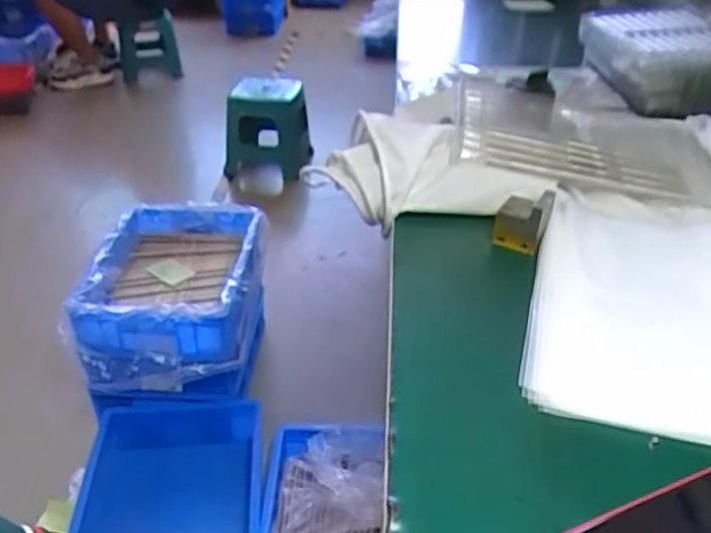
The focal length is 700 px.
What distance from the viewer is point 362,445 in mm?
1208

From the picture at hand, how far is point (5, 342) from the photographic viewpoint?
160.6 centimetres

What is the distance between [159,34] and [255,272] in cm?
114.5

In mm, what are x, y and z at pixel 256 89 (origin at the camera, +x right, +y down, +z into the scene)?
(-264, -470, 1847)

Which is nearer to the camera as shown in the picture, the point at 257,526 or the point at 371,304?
the point at 257,526

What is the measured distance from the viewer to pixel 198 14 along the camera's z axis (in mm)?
2140

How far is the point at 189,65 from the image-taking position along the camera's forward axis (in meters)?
2.214

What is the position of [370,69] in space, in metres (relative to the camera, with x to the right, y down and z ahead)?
(0.045, -0.576, 2.034)

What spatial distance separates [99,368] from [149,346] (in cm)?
9.2

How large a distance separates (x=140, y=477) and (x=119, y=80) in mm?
1410

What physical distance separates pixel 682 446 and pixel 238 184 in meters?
1.687

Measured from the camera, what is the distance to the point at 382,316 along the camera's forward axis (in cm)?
169.0

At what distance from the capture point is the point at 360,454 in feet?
3.896

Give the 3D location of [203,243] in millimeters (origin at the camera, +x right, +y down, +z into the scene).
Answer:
(-308, -47, 1407)

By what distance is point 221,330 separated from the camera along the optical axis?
1198 mm

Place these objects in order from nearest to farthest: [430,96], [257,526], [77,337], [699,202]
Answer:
[699,202] → [430,96] → [257,526] → [77,337]

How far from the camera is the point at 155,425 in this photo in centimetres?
131.9

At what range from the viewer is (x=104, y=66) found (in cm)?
221.8

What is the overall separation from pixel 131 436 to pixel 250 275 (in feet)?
1.268

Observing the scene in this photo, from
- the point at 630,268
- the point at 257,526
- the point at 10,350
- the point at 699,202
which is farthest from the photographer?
the point at 10,350

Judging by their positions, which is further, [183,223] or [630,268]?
[183,223]

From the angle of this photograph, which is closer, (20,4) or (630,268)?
(630,268)

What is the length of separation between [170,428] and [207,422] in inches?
2.93
